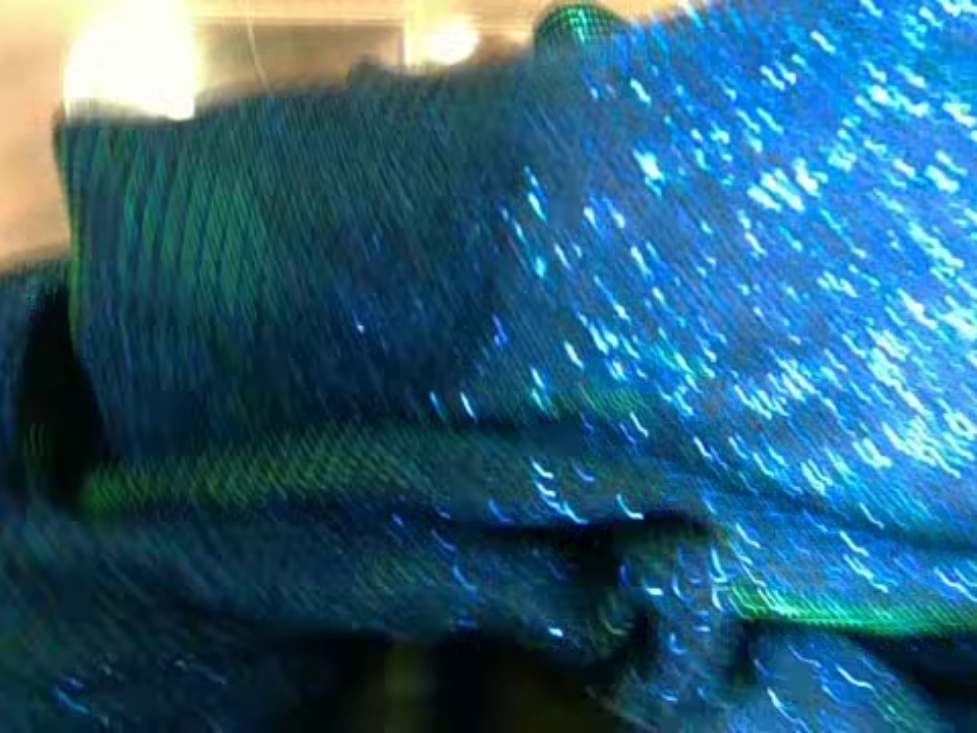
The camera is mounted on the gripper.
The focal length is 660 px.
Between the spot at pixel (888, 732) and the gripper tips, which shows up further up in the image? In the image, the gripper tips appear further up.
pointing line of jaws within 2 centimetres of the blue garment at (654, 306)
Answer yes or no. no
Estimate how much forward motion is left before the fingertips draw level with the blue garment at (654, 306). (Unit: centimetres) The approach depth from the fingertips to the blue garment at (654, 306) is about 0.8 centimetres.
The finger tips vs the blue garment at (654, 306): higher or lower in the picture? In the picture, the finger tips appear lower than the blue garment at (654, 306).
